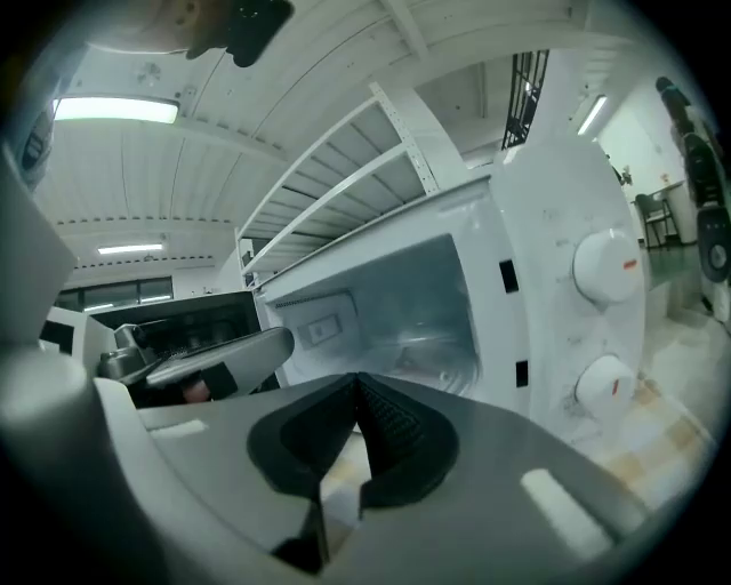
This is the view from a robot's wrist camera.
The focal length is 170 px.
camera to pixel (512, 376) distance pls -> Around 10.2cm.
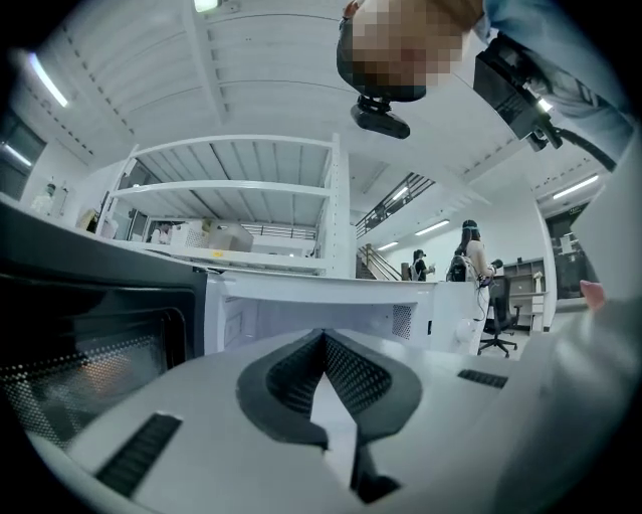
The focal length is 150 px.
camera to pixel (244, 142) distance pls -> Around 87.5cm.
